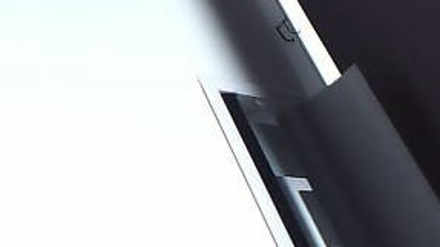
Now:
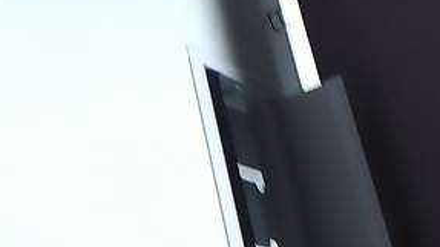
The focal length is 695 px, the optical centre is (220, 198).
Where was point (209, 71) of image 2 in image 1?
[225, 95]
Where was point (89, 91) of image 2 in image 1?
[109, 142]
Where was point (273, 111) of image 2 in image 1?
[301, 115]
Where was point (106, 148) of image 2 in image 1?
[136, 189]
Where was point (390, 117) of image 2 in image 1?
[416, 89]
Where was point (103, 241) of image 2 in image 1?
out of view
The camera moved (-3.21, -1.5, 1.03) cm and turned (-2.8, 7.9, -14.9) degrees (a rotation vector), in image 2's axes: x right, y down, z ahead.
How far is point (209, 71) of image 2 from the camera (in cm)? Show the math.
In image 1: (225, 95)
Lens distortion: small
Corrected for the turn = (225, 95) rotated by (2.8, -7.9, 14.9) degrees = (161, 52)
Shift in x = 161 - 209 = -48 px
Pixels from centre = 161 - 220 = -59 px
Depth = (focal length * move right - pixels from centre * move ahead) / shift = (695 * (-3.21) - (-59) * 1.03) / (-48) = (-2230.95 - (-60.77)) / (-48) = -2170.18 / (-48) = 45.2 cm
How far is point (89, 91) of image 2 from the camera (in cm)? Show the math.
In image 1: (109, 142)
Lens distortion: small
Corrected for the turn = (109, 142) rotated by (2.8, -7.9, 14.9) degrees = (32, 65)
Shift in x = 32 - 89 = -57 px
Pixels from centre = 32 - 220 = -188 px
Depth = (focal length * move right - pixels from centre * move ahead) / shift = (695 * (-3.21) - (-188) * 1.03) / (-57) = (-2230.95 - (-193.64)) / (-57) = -2037.31 / (-57) = 35.7 cm
